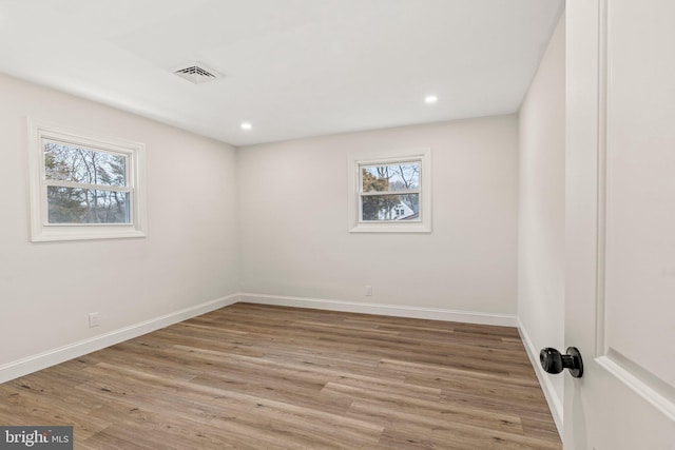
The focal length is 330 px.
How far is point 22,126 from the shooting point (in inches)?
107

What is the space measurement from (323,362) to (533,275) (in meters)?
1.99

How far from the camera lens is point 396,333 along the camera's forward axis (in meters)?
3.64

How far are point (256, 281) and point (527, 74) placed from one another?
4.32 m

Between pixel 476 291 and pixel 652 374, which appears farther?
pixel 476 291

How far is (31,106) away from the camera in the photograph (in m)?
2.78

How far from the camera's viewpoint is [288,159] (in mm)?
4871

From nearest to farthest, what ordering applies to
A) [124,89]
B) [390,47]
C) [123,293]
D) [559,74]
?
[559,74] < [390,47] < [124,89] < [123,293]

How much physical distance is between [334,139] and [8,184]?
3.38 meters

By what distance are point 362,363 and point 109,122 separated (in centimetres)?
349

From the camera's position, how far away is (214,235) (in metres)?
4.76

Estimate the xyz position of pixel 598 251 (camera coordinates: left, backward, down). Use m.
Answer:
(-0.51, -0.64, 0.05)

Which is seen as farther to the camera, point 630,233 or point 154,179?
point 154,179

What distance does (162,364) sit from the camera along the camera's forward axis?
9.48 ft

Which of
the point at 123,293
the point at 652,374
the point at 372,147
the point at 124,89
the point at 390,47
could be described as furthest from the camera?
the point at 372,147

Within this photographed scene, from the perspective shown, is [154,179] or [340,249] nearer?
[154,179]

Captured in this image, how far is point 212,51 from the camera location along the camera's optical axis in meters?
2.32

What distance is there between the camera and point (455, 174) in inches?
158

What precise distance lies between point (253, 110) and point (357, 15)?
1.89 m

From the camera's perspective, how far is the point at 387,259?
14.2ft

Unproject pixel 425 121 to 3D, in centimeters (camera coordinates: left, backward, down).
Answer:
(-109, -402, -127)

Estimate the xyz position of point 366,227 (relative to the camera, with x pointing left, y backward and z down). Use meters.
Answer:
(-0.40, -4.48, 0.03)

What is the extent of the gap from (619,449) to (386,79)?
279 centimetres
